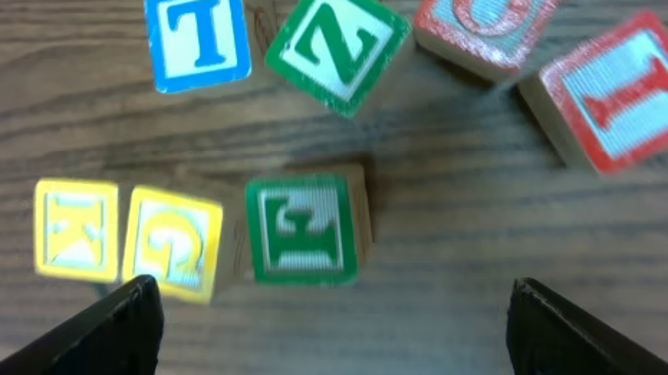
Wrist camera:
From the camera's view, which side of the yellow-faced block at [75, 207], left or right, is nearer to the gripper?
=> right
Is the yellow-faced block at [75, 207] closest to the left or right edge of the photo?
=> left
